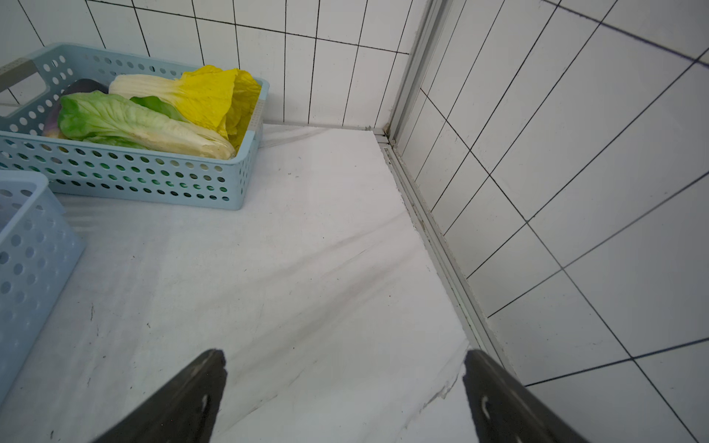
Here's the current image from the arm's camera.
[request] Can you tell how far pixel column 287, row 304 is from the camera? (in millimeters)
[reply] 273 mm
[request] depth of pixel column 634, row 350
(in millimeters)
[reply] 215 mm
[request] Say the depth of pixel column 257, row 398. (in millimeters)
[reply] 218 mm
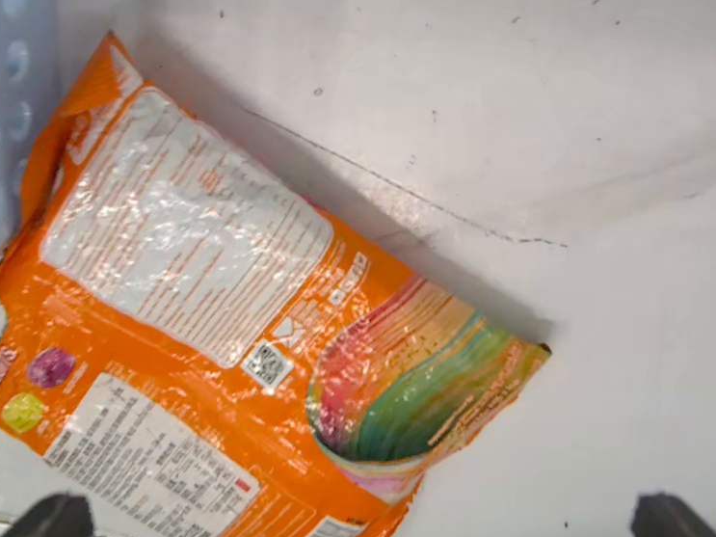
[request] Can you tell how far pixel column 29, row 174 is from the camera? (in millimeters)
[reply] 161 mm
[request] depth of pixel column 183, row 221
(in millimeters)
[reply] 167 mm
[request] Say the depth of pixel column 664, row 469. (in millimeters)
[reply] 226 mm
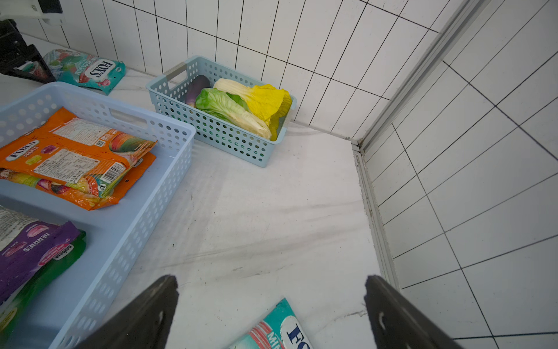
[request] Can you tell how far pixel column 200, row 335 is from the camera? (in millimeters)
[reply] 252 mm
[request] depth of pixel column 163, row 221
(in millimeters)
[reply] 324 mm
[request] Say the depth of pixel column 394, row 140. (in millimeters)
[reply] 539 mm
